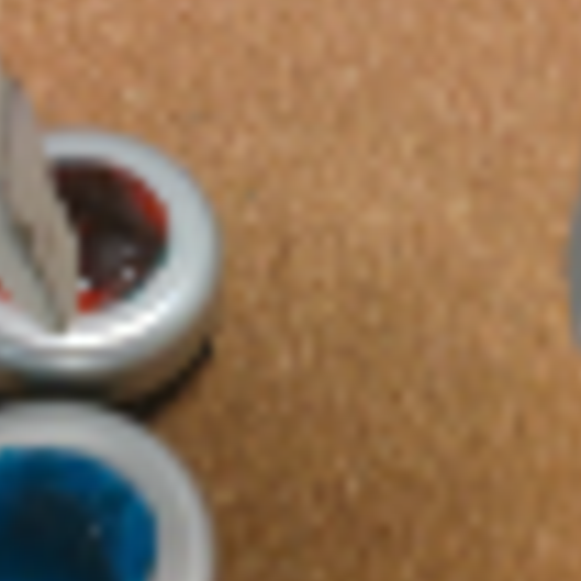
(1) Please determine how far apart the point at column 363, row 229 and the blue cup @ column 27, row 564 are.
Solution: Approximately 13.5 centimeters.
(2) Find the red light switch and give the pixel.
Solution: I can't see the red light switch here.
